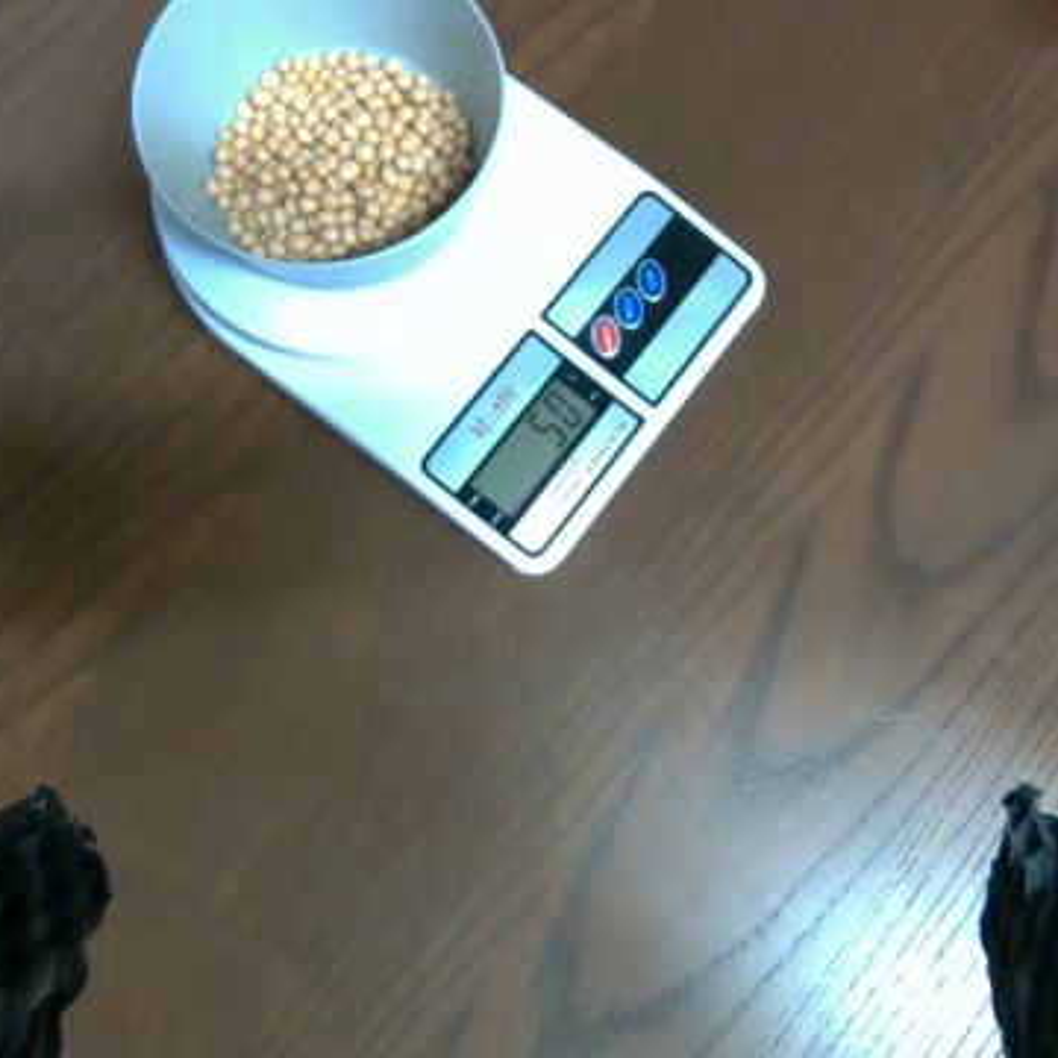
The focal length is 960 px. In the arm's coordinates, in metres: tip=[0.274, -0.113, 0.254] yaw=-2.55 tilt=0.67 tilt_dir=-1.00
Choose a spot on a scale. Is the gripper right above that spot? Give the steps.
Scale: at (501, 368)
Where the gripper would land: (533, 768)
Offset right in the picture ~ -0.014 m
Offset up in the picture ~ 0.146 m
Picture right, in the arm's axes = (cos(yaw), sin(yaw)) = (cos(-2.55), sin(-2.55)) = (-0.830, -0.558)
Picture up, in the arm's axes = (-sin(yaw), cos(yaw)) = (0.558, -0.830)
Move = offset right * picture right + offset up * picture up = -0.014 * (-0.830, -0.558) + 0.146 * (0.558, -0.830) = (0.093, -0.113) m
Goal = tip + move = (0.274, -0.113) + (0.093, -0.113) = (0.367, -0.226) m
Distance to move = sqrt(0.093**2 + (-0.113)**2) = 0.146 m
Lined up (within 0.02 m)? 0.146 >= 0.02, so no
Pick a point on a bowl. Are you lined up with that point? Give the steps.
Bowl: at (180, 83)
Where the gripper would land: (533, 768)
Offset right in the picture ~ -0.122 m
Offset up in the picture ~ 0.225 m
Picture right, in the arm's axes = (cos(yaw), sin(yaw)) = (cos(-2.55), sin(-2.55)) = (-0.830, -0.558)
Picture up, in the arm's axes = (-sin(yaw), cos(yaw)) = (0.558, -0.830)
Move = offset right * picture right + offset up * picture up = -0.122 * (-0.830, -0.558) + 0.225 * (0.558, -0.830) = (0.227, -0.119) m
Goal = tip + move = (0.274, -0.113) + (0.227, -0.119) = (0.501, -0.232) m
Distance to move = sqrt(0.227**2 + (-0.119)**2) = 0.256 m
Lined up (within 0.02 m)? 0.256 >= 0.02, so no
